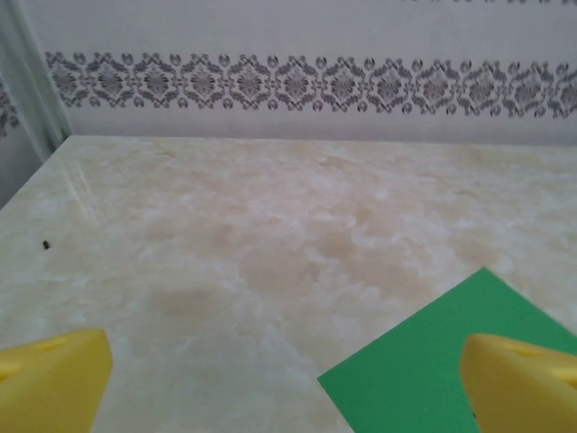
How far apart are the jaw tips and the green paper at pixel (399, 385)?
7.4 in
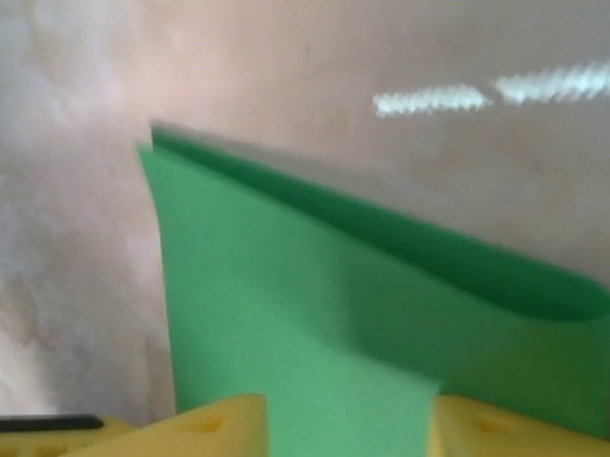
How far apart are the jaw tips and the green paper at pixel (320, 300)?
0.8 in
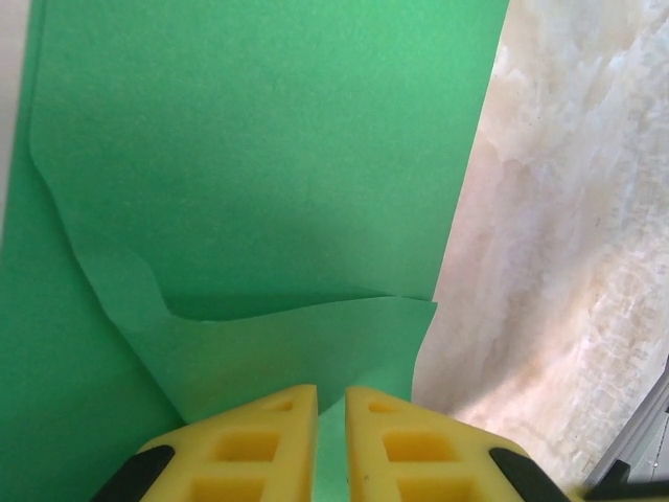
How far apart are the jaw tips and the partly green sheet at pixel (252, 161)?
2.2 in
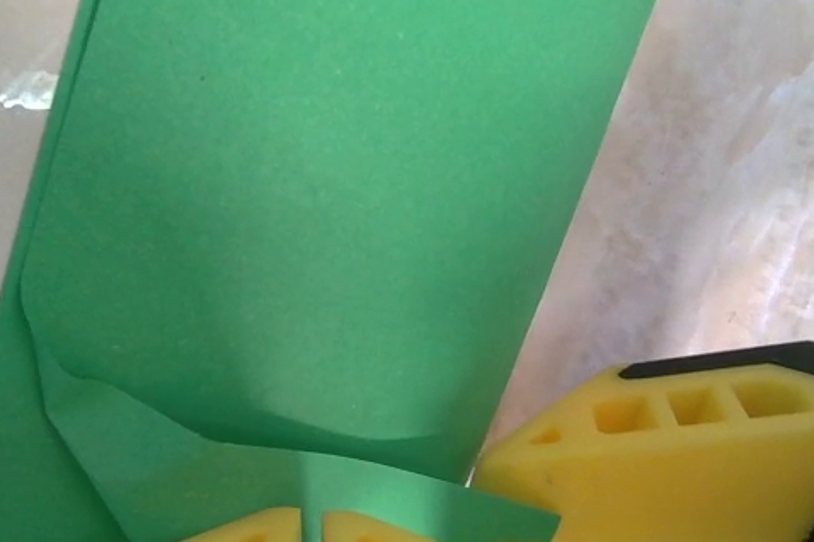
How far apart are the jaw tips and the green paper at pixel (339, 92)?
2.4 in
